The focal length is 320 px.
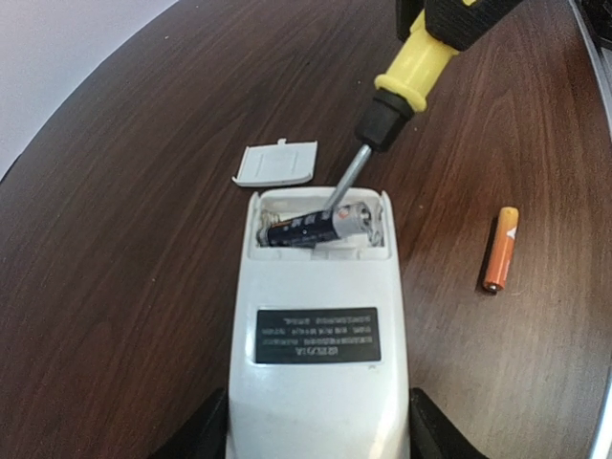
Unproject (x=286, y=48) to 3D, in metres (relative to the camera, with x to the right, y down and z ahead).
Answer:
(-0.027, -0.184, 0.273)

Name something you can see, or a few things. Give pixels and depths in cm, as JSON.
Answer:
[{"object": "yellow-handled screwdriver", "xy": [411, 77], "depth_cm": 8.9}, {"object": "dark battery", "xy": [301, 230], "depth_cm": 11.0}, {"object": "white cover", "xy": [278, 163], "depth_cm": 19.5}, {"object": "dark wooden table", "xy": [144, 240], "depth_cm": 19.4}, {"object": "orange battery", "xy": [499, 249], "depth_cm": 13.4}]

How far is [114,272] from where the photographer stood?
188 millimetres

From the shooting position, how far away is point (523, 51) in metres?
0.211

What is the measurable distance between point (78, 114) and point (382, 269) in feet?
1.509

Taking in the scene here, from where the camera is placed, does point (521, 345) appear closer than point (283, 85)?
Yes

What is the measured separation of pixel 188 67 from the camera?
0.998ft

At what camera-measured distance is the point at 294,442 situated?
65 mm

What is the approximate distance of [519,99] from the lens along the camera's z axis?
0.605 feet

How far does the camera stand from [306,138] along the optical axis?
0.204 meters

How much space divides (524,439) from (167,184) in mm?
260

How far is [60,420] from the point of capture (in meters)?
0.144

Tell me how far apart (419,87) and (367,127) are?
0.071ft

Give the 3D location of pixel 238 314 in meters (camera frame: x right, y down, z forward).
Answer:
(-0.024, 0.023, 0.097)

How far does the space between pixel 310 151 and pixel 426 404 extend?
157mm

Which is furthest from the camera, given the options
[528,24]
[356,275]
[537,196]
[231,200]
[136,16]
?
[136,16]

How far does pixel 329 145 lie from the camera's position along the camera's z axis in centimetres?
19.6

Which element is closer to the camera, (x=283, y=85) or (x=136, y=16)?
(x=283, y=85)
